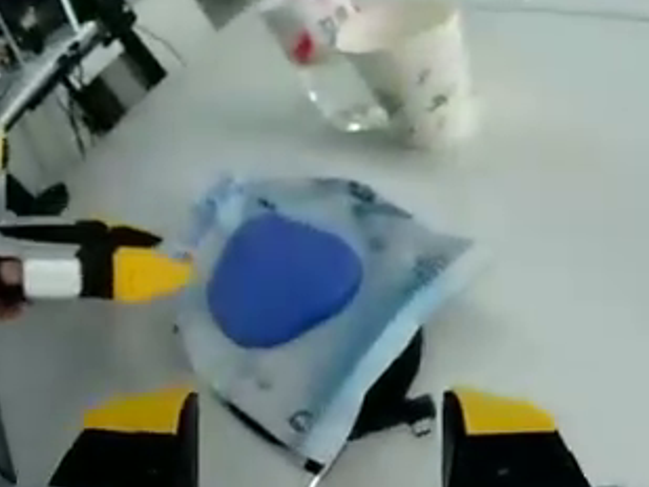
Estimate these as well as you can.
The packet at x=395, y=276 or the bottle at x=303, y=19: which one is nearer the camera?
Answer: The packet
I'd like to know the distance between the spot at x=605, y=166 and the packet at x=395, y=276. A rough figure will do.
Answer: 13 cm
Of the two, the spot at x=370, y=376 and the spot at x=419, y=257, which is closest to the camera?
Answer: The spot at x=370, y=376
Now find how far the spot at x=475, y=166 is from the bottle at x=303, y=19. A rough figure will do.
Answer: 14 cm
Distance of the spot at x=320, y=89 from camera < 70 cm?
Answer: Yes
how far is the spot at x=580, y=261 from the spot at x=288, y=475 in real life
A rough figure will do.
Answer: 17 cm
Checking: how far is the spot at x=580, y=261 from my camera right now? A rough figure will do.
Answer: 18 cm
